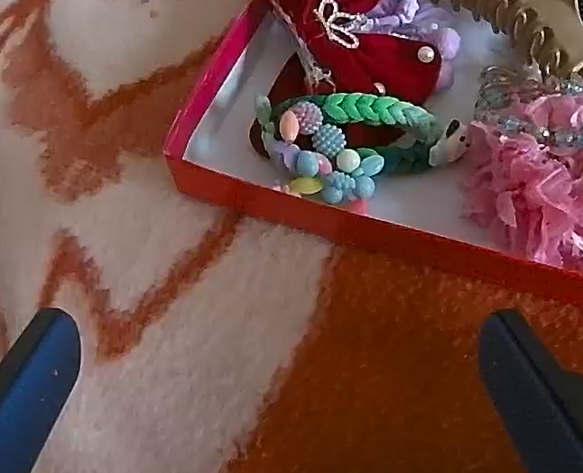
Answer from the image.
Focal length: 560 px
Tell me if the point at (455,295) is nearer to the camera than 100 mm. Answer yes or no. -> No
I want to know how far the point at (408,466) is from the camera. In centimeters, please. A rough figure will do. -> Around 17 cm
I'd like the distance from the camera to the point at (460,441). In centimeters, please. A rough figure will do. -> Around 17 cm
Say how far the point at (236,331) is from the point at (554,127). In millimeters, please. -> Around 145 mm
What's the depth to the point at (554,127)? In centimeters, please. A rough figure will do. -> Around 20 cm
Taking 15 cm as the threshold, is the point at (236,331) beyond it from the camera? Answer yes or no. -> Yes
